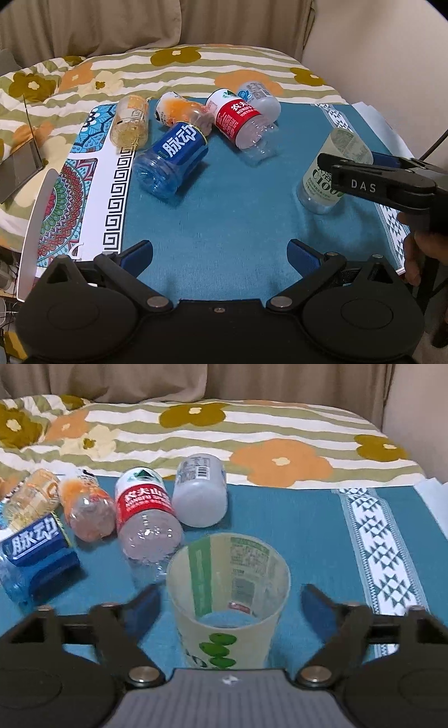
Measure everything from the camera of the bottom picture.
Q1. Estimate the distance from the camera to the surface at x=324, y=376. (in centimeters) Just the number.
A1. 118.4

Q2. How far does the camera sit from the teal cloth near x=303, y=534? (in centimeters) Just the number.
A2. 32.0

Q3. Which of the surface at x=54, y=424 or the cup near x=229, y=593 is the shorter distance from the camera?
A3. cup near x=229, y=593

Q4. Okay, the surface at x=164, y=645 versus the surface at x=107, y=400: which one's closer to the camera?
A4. surface at x=164, y=645

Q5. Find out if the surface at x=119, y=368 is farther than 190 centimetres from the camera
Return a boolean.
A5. false

